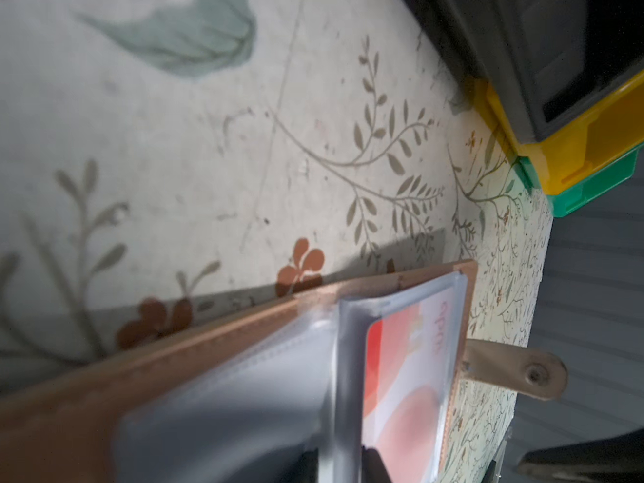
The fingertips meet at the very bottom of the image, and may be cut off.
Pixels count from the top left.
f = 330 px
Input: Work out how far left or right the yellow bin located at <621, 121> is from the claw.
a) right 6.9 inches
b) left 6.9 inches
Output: a)
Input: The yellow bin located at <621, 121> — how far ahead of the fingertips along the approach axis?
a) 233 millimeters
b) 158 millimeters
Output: b)
